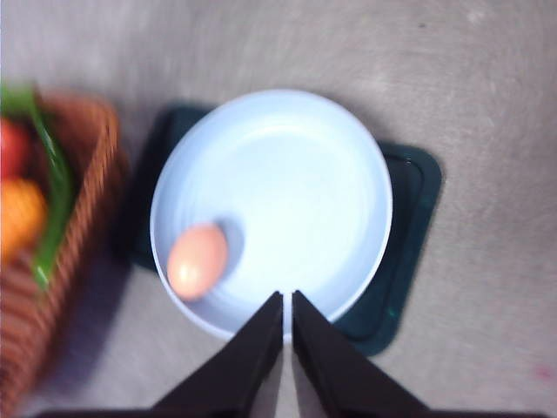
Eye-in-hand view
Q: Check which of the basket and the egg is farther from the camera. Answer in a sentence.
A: I think the basket.
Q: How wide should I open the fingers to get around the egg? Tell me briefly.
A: 5.5 cm, roughly.
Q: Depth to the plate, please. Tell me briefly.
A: 33.1 cm or so.
